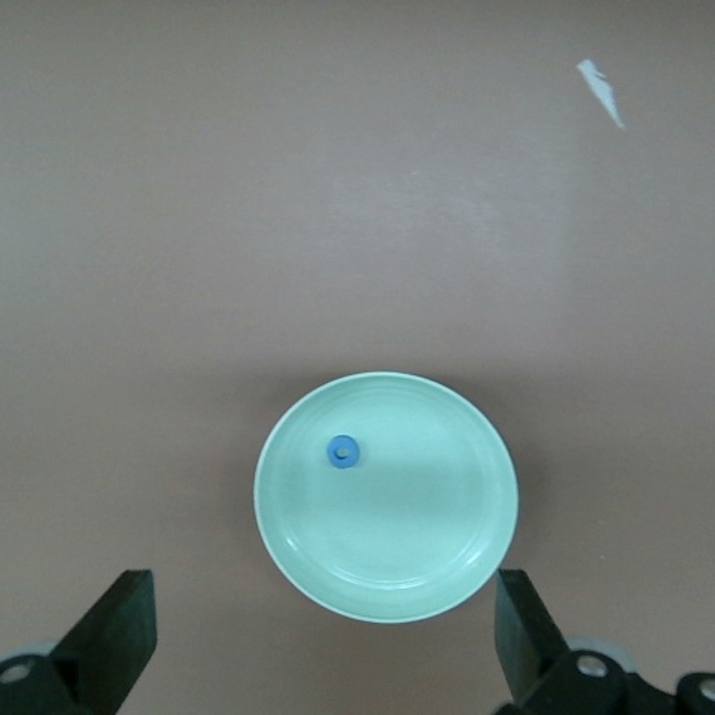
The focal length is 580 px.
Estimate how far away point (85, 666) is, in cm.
11.5
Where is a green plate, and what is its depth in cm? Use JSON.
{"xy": [391, 536], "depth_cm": 45.7}
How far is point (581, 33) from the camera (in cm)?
40.2
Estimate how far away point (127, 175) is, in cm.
44.2
